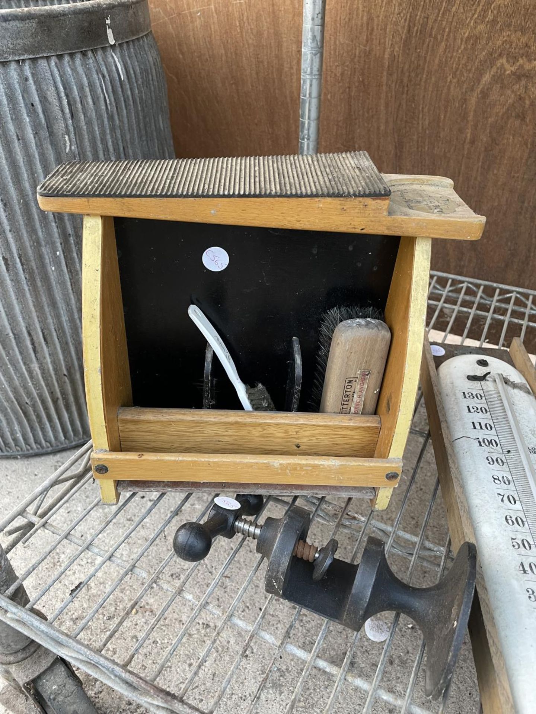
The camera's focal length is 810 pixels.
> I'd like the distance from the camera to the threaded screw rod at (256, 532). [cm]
62.7 cm.
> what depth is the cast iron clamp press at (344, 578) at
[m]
0.606 m.
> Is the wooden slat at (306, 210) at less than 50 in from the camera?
Yes.
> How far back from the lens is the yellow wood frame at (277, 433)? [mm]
635 mm.
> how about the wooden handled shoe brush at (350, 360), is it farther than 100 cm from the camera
No.
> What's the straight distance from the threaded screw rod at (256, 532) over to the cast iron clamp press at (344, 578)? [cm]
7.6 cm.
